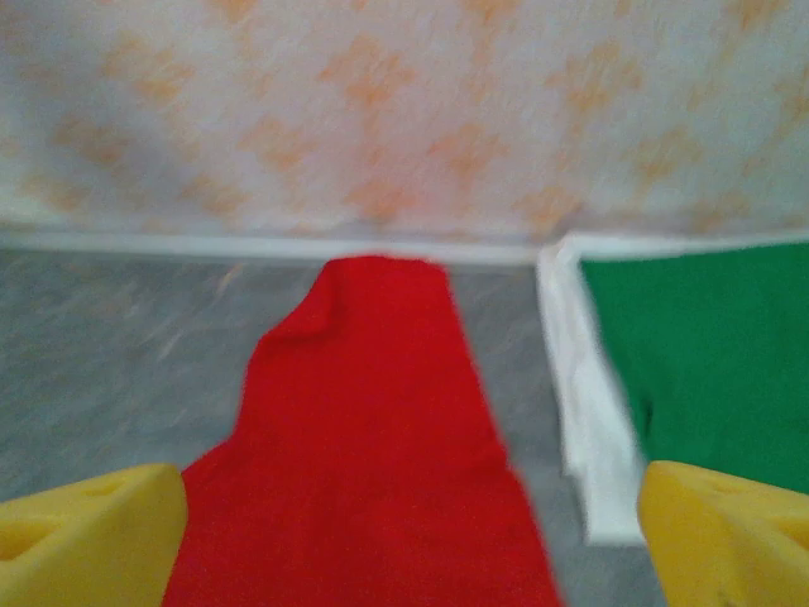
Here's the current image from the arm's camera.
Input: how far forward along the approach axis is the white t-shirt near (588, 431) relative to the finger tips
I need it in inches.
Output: 8.1 in
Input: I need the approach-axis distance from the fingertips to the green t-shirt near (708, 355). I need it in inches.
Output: 8.9 in
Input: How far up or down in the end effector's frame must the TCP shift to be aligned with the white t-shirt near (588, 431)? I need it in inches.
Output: down by 6.6 in
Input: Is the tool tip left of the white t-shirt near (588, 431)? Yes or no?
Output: yes
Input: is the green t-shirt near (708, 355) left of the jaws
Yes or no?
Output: no
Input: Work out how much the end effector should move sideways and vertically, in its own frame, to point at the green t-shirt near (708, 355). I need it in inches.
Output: right by 8.3 in; down by 4.5 in
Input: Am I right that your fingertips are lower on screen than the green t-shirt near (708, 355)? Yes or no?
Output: yes
